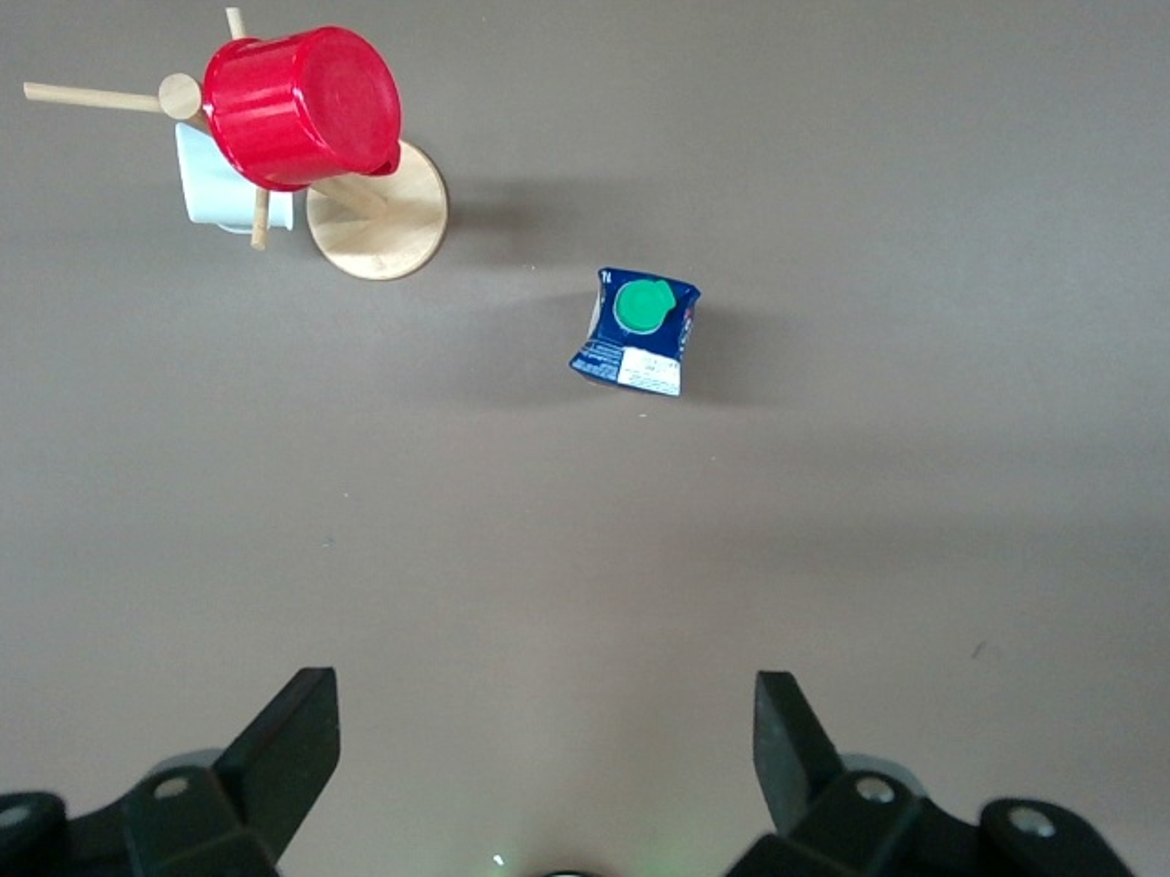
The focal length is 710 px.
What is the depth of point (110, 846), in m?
0.100
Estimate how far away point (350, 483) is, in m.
0.672
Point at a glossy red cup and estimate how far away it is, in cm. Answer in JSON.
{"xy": [302, 108], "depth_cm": 33.0}
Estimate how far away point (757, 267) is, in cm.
62.5
